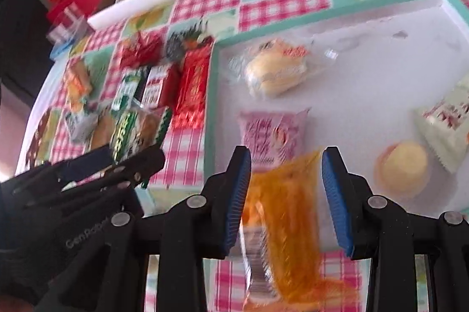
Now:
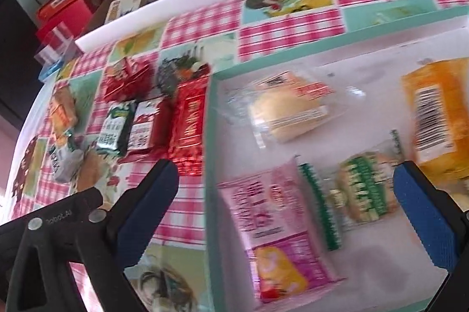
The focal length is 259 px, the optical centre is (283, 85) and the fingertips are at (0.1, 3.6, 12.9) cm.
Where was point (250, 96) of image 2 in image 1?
[245, 59]
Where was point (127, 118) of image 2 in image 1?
[139, 83]
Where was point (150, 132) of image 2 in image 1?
[160, 92]
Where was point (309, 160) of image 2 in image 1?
[292, 113]
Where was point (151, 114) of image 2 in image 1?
[161, 77]
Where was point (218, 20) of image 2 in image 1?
out of view
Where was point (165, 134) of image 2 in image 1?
[174, 94]
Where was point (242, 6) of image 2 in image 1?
out of view
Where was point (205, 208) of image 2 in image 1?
[204, 153]
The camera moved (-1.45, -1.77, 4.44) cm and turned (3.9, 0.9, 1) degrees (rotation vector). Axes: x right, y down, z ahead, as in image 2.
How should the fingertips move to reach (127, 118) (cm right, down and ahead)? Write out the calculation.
In image 1: (139, 83)
Lens distortion: too large to triangulate
Depth ≈ 25.7 cm
Right of the camera ≈ -18.0 cm
Down from the camera ≈ 3.8 cm
Offset = (right, down, depth) − fingertips = (-18.0, 3.8, 25.7) − (0.1, 3.6, 12.9) = (-18.1, 0.2, 12.8) cm
Between the fingers? no
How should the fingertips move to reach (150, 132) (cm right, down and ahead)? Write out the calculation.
In image 1: (160, 92)
Lens distortion: too large to triangulate
Depth ≈ 23.5 cm
Right of the camera ≈ -13.5 cm
Down from the camera ≈ 4.7 cm
Offset = (right, down, depth) − fingertips = (-13.5, 4.7, 23.5) − (0.1, 3.6, 12.9) = (-13.6, 1.1, 10.6) cm
Between the fingers? no
